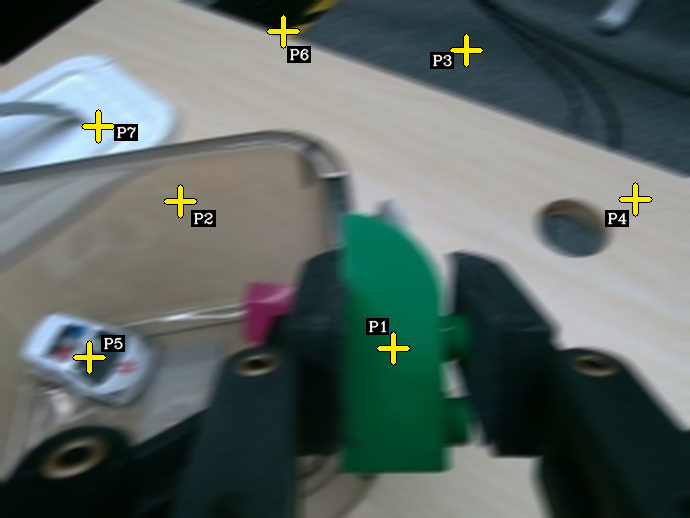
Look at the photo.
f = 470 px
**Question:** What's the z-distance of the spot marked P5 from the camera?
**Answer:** 26.6cm

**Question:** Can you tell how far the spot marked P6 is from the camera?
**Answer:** 153.1cm

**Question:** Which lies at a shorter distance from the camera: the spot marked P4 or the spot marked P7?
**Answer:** the spot marked P4

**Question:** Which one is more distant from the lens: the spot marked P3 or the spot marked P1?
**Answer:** the spot marked P3

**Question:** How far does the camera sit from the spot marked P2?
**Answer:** 23.8cm

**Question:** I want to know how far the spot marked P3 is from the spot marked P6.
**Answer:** 59.4cm

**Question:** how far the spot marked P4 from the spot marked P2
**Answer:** 31.1cm

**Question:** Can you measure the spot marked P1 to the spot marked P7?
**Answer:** 41.5cm

